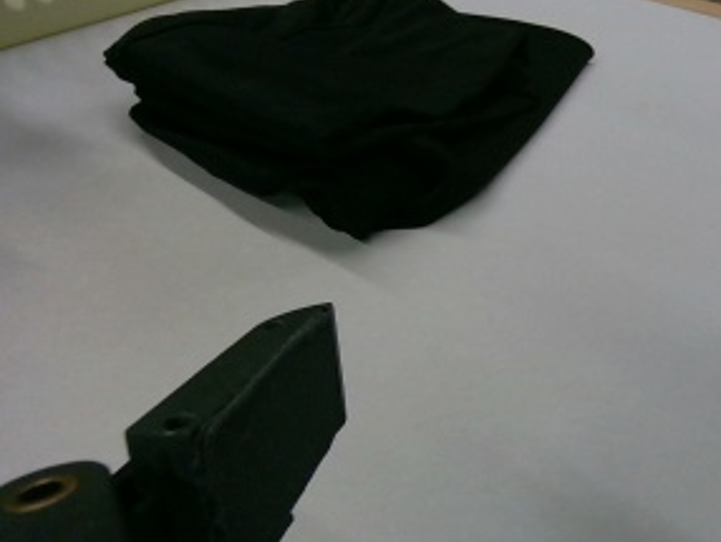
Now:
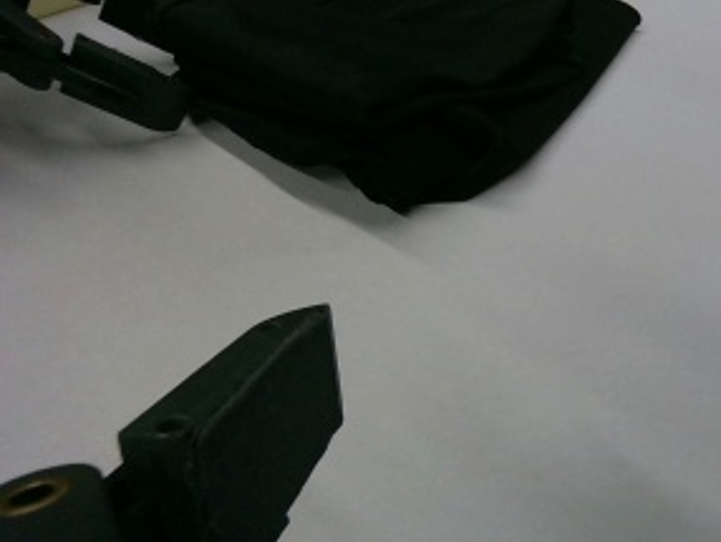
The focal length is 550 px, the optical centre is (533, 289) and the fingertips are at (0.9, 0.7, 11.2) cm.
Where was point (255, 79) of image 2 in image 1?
[215, 111]
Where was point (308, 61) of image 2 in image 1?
[268, 94]
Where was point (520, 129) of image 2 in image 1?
[476, 158]
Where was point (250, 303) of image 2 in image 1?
[210, 330]
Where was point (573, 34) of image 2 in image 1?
[528, 67]
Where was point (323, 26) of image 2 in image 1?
[283, 60]
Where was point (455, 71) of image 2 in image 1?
[412, 104]
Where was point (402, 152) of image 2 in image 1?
[360, 181]
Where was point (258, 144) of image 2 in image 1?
[219, 174]
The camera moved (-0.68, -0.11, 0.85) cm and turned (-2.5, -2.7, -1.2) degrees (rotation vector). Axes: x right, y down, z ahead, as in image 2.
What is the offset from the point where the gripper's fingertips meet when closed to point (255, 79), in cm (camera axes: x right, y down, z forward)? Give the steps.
Match in image 1: (215, 111)
Lens distortion: small
Without the rotation = (215, 111) rotated by (2.5, 2.7, 1.2) degrees = (248, 83)
Disparity in x = 248 − 255 = -7 px, too small to triangulate
Depth ≈ 20.1 cm
Right of the camera = (x − centre x) × depth ÷ focal length = (255 − 533) × 20.1 ÷ 550 = -10.2 cm
Down from the camera = (y − centre y) × depth ÷ focal length = (79 − 289) × 20.1 ÷ 550 = -7.7 cm
Offset = (right, down, depth) − fingertips = (-10.2, -7.7, 20.1) − (0.9, 0.7, 11.2) = (-11.1, -8.4, 8.9) cm
Between the fingers? no
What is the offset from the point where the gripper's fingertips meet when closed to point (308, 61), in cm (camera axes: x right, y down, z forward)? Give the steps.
Match in image 1: (268, 94)
Lens distortion: small
Without the rotation = (268, 94) rotated by (2.5, 2.7, 1.2) degrees = (299, 66)
Disparity in x = 299 − 308 = -9 px, too small to triangulate
Depth ≈ 20.1 cm
Right of the camera = (x − centre x) × depth ÷ focal length = (308 − 533) × 20.1 ÷ 550 = -8.2 cm
Down from the camera = (y − centre y) × depth ÷ focal length = (61 − 289) × 20.1 ÷ 550 = -8.3 cm
Offset = (right, down, depth) − fingertips = (-8.2, -8.3, 20.1) − (0.9, 0.7, 11.2) = (-9.1, -9.0, 8.9) cm
Between the fingers? no
